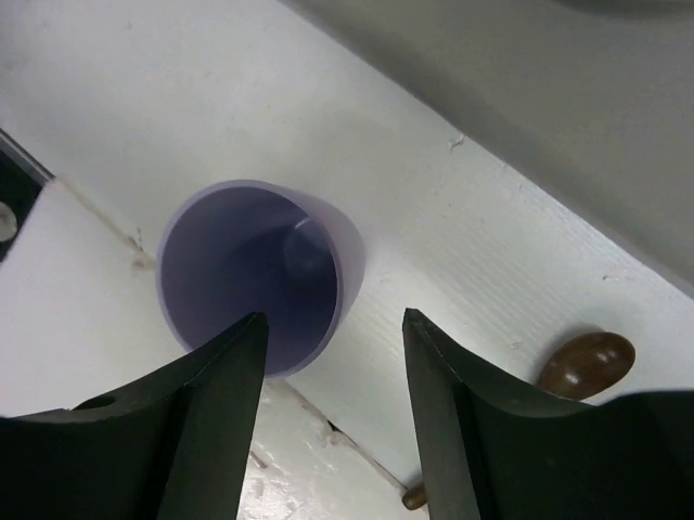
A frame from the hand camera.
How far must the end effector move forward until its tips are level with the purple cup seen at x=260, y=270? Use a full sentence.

Measured along the approach axis, the fingertips are short of the purple cup seen at x=260, y=270 by 6.7 centimetres.

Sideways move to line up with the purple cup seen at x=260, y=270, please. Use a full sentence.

The sideways correction needed to align the end effector with the purple cup seen at x=260, y=270 is 4.3 centimetres left.

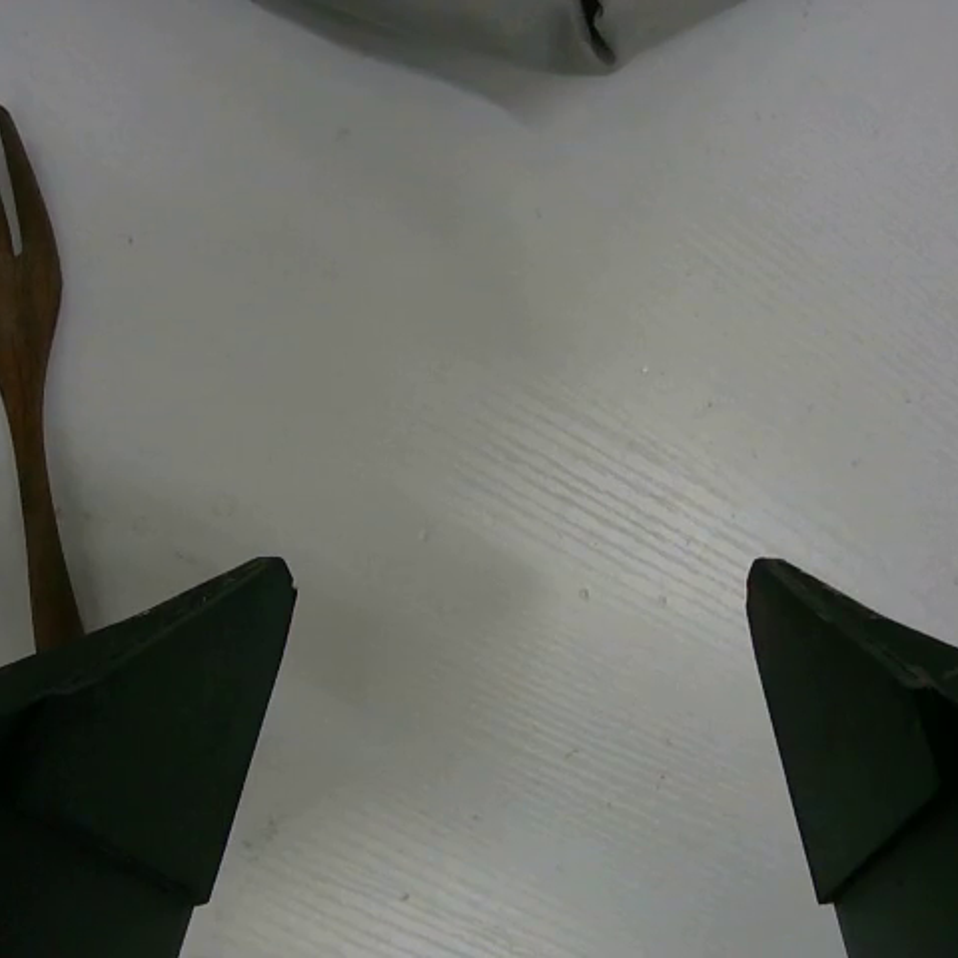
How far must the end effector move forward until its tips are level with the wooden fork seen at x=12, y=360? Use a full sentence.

Measured along the approach axis, the fingertips are short of the wooden fork seen at x=12, y=360 by 6.0 centimetres.

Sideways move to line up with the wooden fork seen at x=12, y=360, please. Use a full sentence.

The sideways correction needed to align the end effector with the wooden fork seen at x=12, y=360 is 12.5 centimetres left.

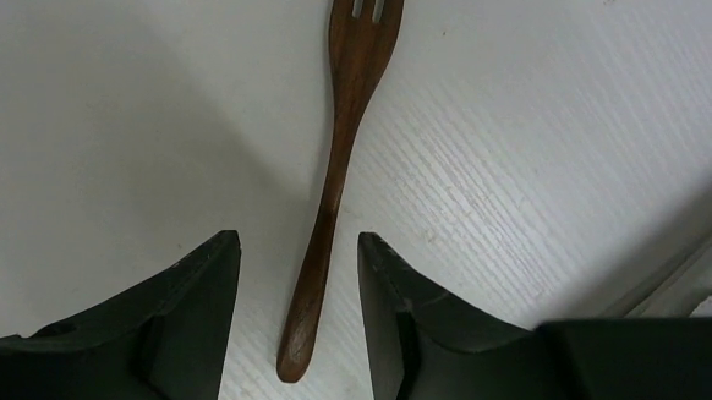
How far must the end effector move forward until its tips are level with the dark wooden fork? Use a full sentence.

Measured along the approach axis, the fingertips are short of the dark wooden fork by 3.5 centimetres.

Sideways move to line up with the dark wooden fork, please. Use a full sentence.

The sideways correction needed to align the end effector with the dark wooden fork is 1.2 centimetres right.

